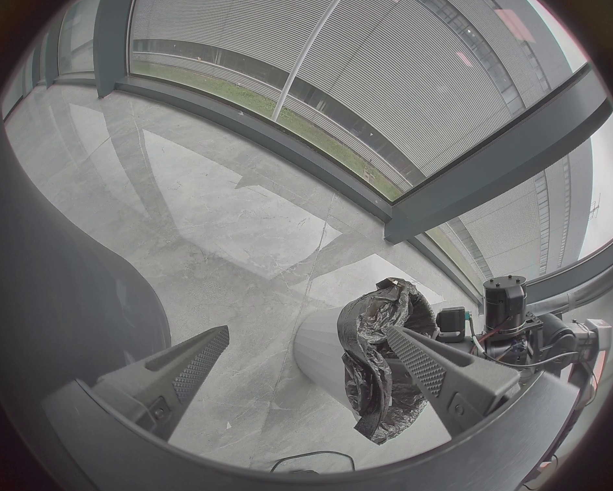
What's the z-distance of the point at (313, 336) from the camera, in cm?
~30.7 cm

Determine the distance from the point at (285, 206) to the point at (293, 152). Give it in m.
~0.202 m

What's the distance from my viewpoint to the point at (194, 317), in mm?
~289 mm

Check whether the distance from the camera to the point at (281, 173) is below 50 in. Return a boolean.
true

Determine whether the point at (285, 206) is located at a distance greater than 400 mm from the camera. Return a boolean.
true

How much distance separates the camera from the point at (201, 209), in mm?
~367 mm

